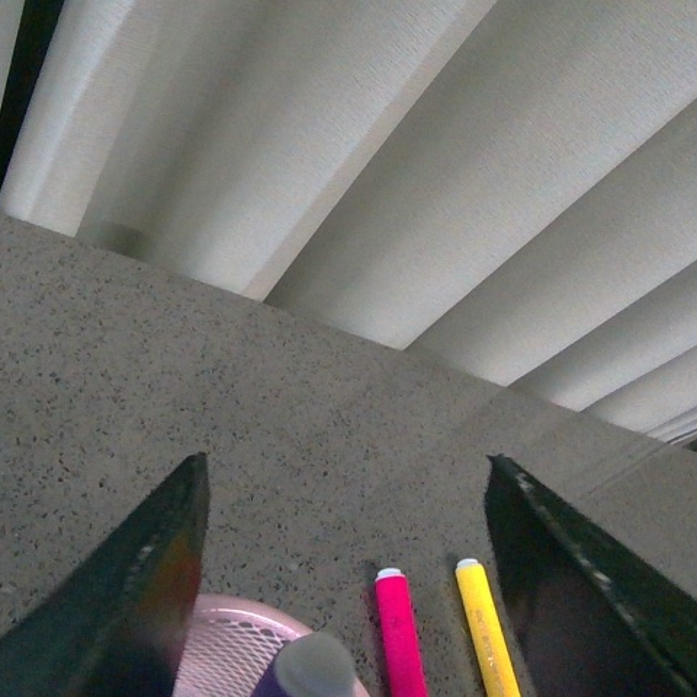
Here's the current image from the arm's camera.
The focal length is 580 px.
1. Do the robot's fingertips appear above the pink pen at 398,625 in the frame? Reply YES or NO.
YES
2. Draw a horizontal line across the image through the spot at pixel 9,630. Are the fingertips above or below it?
above
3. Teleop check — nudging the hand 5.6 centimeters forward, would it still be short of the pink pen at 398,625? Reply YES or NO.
YES
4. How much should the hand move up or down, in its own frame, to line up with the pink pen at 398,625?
18.0 centimeters down
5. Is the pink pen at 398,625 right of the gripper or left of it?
right
